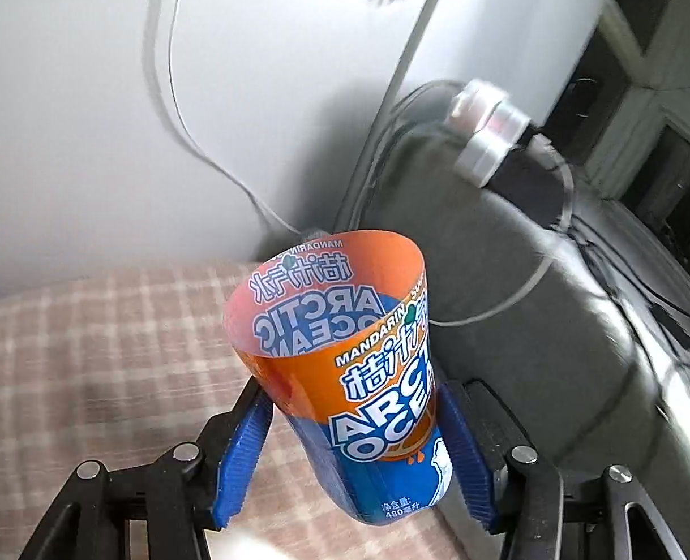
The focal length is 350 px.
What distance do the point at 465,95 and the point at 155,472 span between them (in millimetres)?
273

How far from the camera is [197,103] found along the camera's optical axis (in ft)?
0.867

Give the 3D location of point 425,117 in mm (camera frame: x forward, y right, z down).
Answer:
(300, 75, -154)

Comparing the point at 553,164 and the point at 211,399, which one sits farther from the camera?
the point at 211,399

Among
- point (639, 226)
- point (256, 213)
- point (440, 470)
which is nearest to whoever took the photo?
point (440, 470)

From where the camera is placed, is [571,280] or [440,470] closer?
[440,470]

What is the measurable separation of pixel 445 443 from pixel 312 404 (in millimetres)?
48

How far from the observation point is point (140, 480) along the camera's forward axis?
0.062 metres

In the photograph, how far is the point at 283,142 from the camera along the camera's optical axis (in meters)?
0.337

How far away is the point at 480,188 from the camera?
0.241 meters

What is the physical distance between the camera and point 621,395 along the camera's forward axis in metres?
0.150

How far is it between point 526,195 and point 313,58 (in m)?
0.225

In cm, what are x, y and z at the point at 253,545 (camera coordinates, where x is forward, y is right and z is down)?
(17.4, -6.1, 17.2)

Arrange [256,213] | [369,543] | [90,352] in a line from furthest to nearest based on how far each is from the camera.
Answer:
[256,213]
[90,352]
[369,543]

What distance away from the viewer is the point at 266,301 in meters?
0.093

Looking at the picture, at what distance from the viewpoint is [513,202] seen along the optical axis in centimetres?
22.6

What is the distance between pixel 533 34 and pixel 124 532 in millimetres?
553

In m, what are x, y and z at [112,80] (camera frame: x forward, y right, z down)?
(0.207, -0.193, -0.169)

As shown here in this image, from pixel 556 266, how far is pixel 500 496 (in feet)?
0.578

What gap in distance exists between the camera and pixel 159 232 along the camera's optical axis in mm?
340

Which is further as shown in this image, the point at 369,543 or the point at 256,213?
the point at 256,213

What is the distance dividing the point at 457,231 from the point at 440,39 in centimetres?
22.5

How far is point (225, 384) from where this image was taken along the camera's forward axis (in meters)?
0.258
